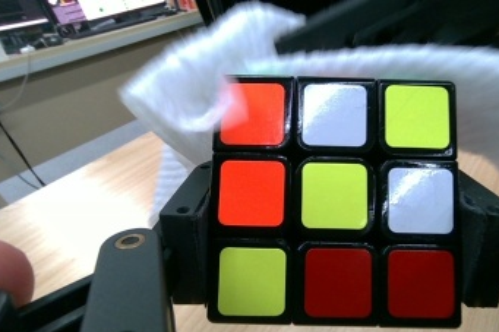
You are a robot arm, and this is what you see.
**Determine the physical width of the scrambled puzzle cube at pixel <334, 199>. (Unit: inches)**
2.4 inches

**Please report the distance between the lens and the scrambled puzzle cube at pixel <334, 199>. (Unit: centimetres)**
7.8 centimetres

